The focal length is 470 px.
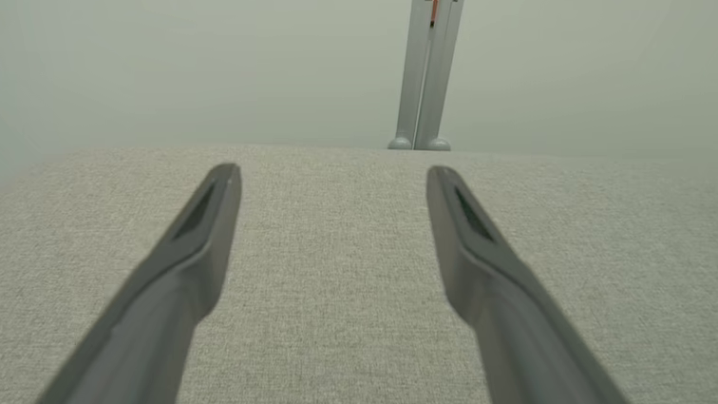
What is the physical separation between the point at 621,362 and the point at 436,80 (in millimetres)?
560

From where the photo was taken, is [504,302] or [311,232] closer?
[504,302]

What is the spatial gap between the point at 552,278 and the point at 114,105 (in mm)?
705

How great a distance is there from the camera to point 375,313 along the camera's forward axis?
282 millimetres

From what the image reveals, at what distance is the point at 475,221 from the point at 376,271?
22.0 centimetres

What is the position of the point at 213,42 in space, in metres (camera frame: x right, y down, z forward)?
(-0.226, -0.249, 0.687)

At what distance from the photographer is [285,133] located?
78.1cm

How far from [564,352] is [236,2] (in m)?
0.703

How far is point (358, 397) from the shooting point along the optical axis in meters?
0.239

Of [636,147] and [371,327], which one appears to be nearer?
[371,327]

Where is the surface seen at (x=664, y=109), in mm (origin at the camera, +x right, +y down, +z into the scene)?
(509, -155, 796)

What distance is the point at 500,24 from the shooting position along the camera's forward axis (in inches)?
27.75

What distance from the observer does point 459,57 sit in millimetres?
731

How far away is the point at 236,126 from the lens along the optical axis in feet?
2.519

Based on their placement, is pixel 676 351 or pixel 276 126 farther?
pixel 276 126

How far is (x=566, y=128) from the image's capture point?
80.7 centimetres

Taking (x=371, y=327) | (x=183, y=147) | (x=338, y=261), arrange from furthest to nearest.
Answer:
(x=183, y=147) → (x=338, y=261) → (x=371, y=327)

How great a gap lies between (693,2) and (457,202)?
2.731ft

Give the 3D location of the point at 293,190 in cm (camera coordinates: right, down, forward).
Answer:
(-5.4, -1.0, 38.5)

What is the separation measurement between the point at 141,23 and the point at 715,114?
37.56 inches

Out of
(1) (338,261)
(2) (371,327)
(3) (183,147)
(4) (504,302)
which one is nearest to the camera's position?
(4) (504,302)

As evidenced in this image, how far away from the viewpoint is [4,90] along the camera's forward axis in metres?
0.701

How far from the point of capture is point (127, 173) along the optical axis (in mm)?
401
